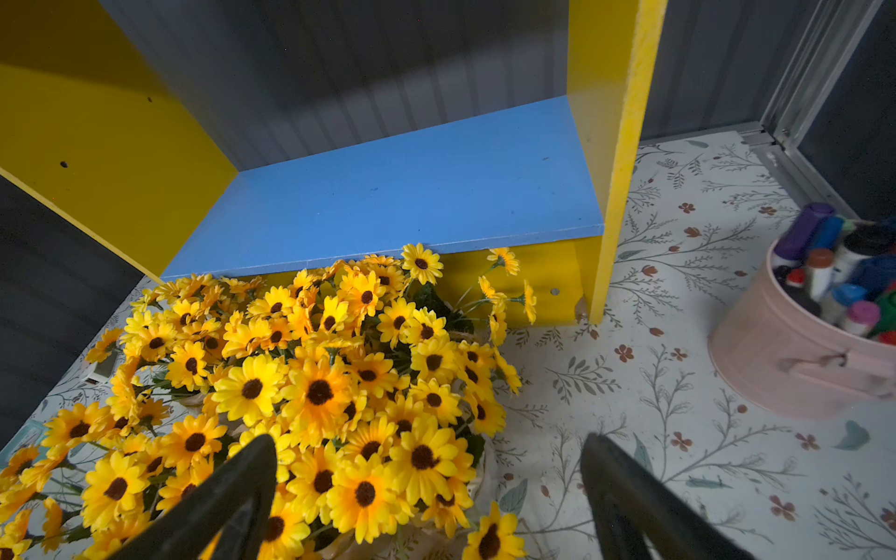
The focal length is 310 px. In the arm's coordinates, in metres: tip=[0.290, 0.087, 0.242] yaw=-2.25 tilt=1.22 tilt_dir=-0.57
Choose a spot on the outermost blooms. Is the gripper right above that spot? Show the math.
Outermost blooms: at (315, 388)
Where the gripper would land: (486, 507)
Offset right in the picture ≈ -0.084 m
Offset up in the picture ≈ 0.047 m
Picture right, in the arm's axes = (cos(yaw), sin(yaw)) = (cos(-2.25), sin(-2.25)) = (-0.628, -0.778)
Picture up, in the arm's axes = (-sin(yaw), cos(yaw)) = (0.778, -0.628)
Move = offset right × picture right + offset up × picture up = -0.084 × (-0.628, -0.778) + 0.047 × (0.778, -0.628) = (0.089, 0.036) m
New position = tip + move = (0.290, 0.087) + (0.089, 0.036) = (0.379, 0.123) m
Distance to move = √(0.089² + 0.036²) = 0.096 m
Lined up (within 0.02 m)? 0.096 ≥ 0.02, so no
